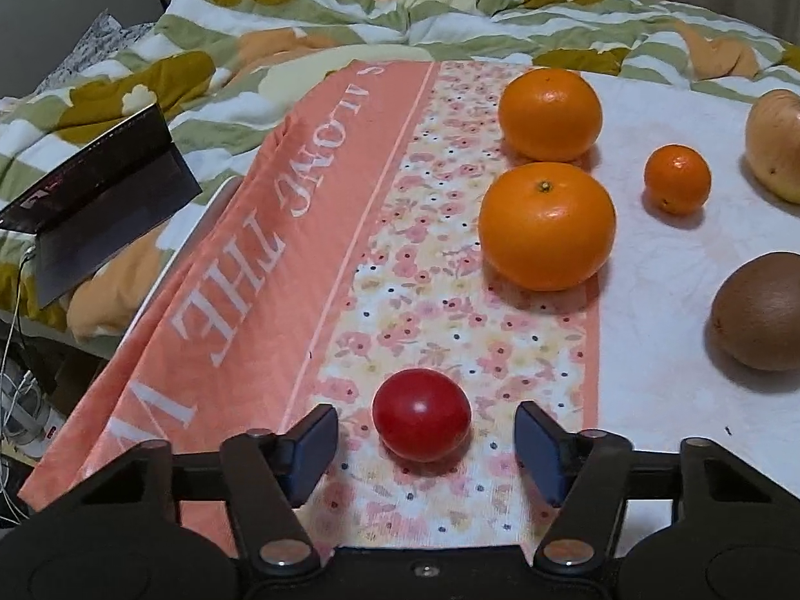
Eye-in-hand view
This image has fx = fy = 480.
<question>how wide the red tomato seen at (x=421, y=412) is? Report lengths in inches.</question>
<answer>1.3 in</answer>
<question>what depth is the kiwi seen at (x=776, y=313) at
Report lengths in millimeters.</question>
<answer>149 mm</answer>
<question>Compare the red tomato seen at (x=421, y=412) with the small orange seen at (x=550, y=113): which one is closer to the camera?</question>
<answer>The red tomato</answer>
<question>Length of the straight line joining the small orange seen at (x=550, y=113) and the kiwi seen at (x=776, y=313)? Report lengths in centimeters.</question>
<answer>14.9 cm</answer>
